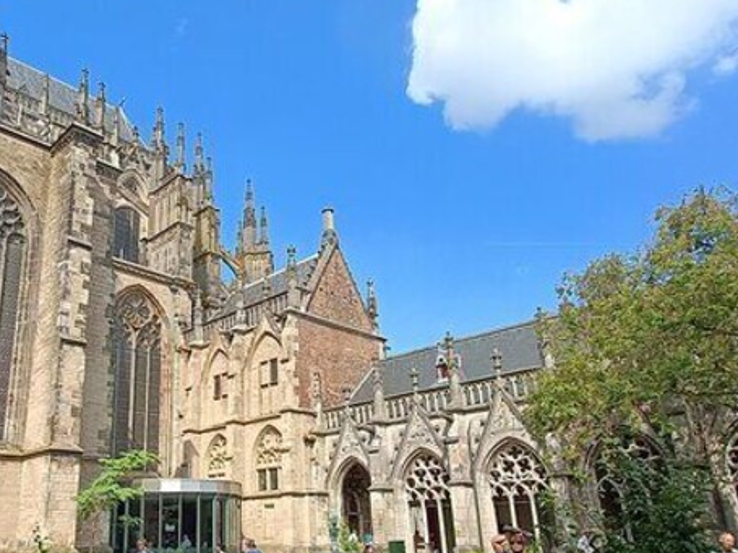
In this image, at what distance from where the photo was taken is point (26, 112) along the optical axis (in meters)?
29.2

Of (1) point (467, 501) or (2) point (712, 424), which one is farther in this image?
(1) point (467, 501)

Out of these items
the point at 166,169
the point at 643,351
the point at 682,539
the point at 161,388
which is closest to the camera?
the point at 682,539

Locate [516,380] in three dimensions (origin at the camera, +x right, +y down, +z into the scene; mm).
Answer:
(4614, 3477, 21200)

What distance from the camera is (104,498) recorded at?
59.9 feet

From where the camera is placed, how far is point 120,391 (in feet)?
80.5

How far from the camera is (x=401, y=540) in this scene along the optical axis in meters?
21.3

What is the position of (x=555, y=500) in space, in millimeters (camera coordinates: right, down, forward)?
(4231, 5306, 15136)

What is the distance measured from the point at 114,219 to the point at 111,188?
1.81 m

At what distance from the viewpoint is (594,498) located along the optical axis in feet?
58.7

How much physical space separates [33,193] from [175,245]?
26.5 feet

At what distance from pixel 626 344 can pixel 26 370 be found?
18098 mm

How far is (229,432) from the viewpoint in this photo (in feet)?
85.3

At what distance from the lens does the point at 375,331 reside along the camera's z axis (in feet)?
102

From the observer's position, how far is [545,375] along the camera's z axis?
17.0 meters

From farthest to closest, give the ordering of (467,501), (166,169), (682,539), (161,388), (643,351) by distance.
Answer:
(166,169) → (161,388) → (467,501) → (643,351) → (682,539)

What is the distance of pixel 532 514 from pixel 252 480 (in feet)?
38.3

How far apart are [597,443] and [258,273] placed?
20.5 meters

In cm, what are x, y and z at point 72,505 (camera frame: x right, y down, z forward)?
(-912, 706, 1699)

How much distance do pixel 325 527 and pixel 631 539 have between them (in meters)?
20.4

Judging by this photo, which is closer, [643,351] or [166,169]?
[643,351]

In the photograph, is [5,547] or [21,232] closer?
[5,547]

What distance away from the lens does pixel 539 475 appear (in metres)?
19.5
